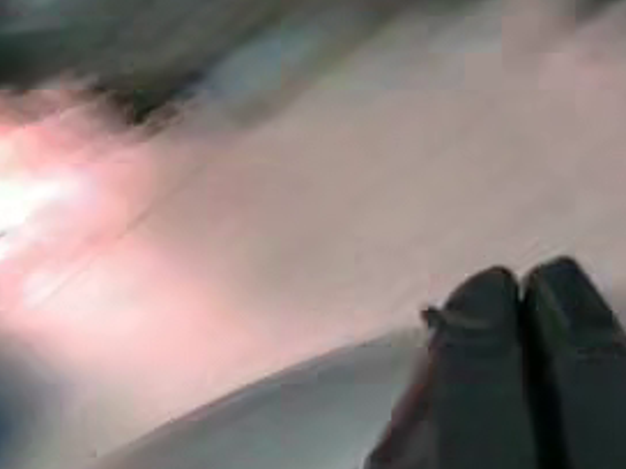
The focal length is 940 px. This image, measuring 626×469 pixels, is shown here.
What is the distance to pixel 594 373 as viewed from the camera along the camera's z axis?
0.079 m

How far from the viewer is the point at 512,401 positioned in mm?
74

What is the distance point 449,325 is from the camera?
8.6cm

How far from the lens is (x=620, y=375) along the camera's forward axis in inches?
3.16
